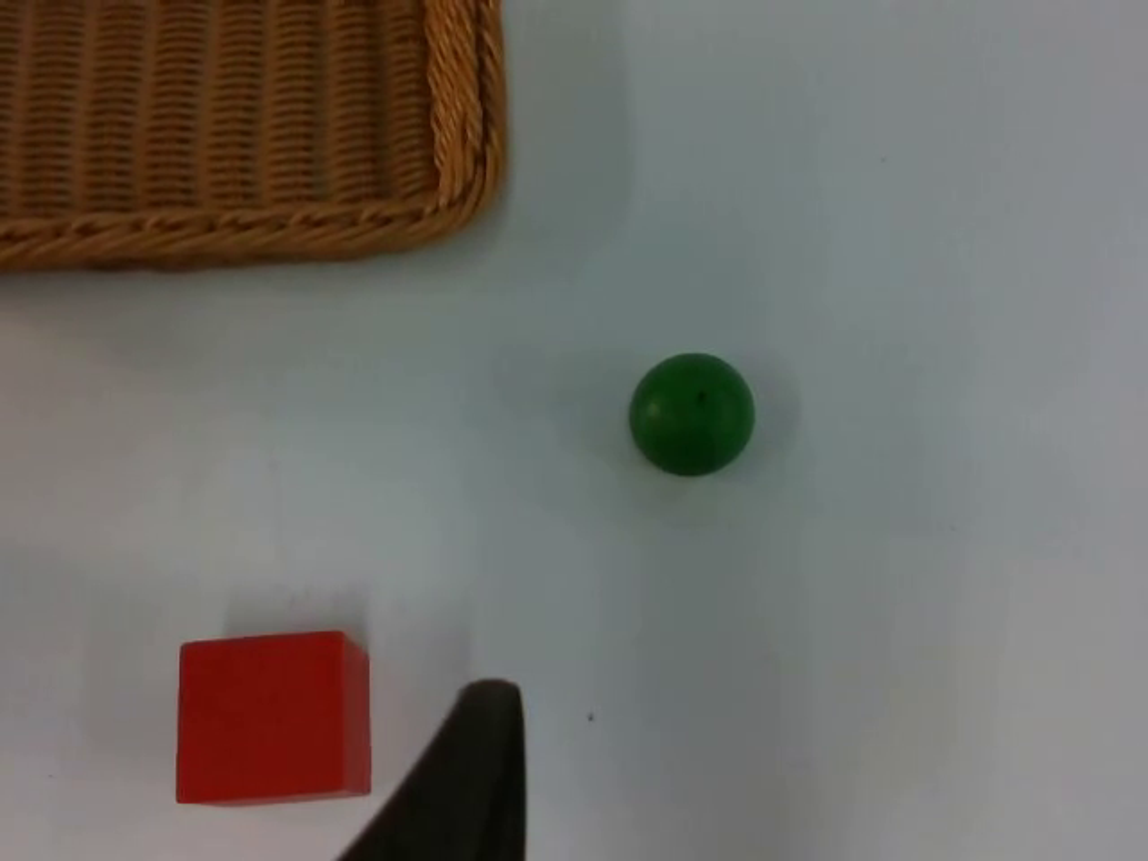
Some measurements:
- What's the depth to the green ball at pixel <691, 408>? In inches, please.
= 14.9
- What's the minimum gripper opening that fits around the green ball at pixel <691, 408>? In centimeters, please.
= 4.3
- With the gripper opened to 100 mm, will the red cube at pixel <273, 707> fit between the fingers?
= Yes.
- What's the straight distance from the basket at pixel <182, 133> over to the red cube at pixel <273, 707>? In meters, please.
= 0.242
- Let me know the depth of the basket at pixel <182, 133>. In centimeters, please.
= 44.0
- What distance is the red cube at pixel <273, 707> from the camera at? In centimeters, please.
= 33.0
